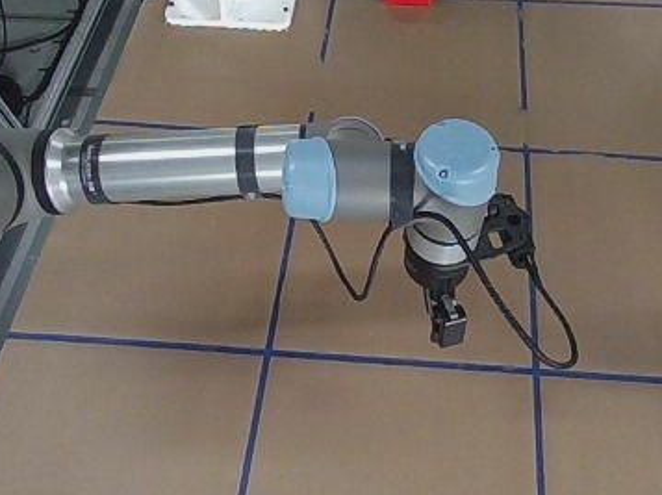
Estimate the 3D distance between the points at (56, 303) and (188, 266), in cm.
20.4
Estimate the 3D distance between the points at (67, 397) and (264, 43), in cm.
73.6
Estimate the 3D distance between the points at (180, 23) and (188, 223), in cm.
48.2
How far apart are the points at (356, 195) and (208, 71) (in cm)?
84.0
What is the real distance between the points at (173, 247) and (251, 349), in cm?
22.5
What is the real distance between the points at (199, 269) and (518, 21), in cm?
80.9
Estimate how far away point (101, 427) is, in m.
0.96
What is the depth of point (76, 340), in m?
1.04
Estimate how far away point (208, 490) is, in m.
0.92
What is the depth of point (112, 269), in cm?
110.2
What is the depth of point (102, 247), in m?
1.12
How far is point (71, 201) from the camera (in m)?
0.73
